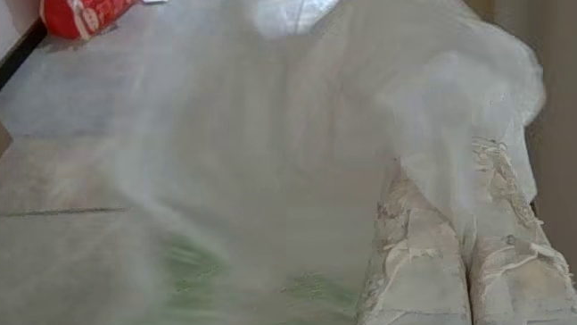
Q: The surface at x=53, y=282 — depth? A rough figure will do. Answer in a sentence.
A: The surface at x=53, y=282 sits about 113 cm away.
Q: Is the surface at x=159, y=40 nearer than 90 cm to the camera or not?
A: no
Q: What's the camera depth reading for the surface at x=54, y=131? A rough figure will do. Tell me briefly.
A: 150 cm or so.
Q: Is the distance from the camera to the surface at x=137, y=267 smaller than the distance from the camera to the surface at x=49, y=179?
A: yes
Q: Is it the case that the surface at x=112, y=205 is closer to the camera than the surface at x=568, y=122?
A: no
